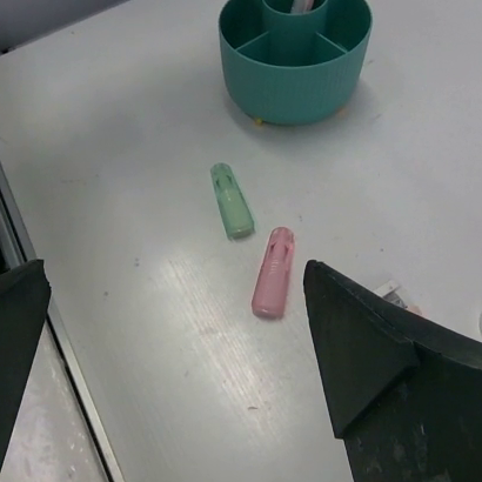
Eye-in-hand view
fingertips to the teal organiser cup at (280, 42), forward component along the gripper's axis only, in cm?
Around 33.1 cm.
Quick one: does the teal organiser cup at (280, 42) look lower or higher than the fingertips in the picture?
Higher.
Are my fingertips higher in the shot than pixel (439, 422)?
Yes.
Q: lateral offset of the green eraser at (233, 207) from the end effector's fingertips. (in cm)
Right by 4.3 cm.
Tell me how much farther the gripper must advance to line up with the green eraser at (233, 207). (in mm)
Around 207 mm.
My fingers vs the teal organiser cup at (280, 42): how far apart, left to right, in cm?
Right by 8.8 cm.
